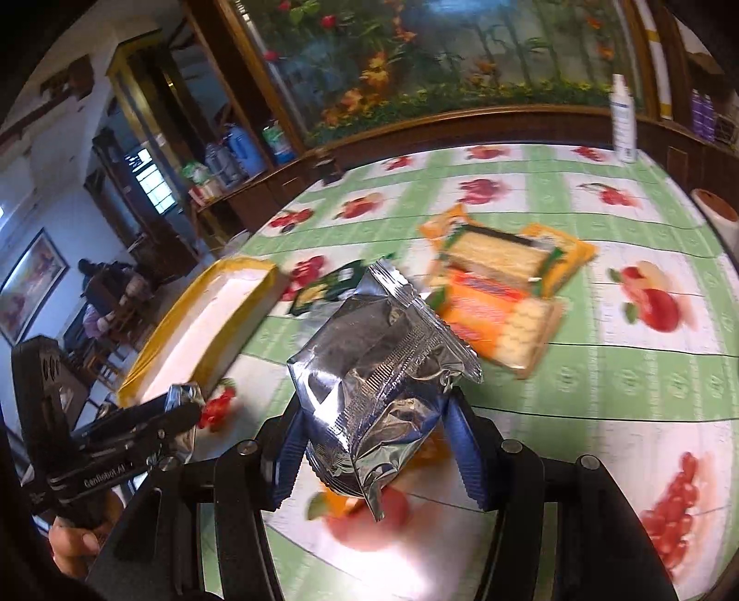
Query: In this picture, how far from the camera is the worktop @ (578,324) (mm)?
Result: 181
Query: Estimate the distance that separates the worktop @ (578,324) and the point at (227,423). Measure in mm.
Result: 326
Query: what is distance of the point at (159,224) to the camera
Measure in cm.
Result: 277.1
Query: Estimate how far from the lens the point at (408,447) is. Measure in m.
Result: 0.103
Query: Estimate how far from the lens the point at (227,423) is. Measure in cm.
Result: 24.0
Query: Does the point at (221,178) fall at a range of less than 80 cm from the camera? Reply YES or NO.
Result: NO
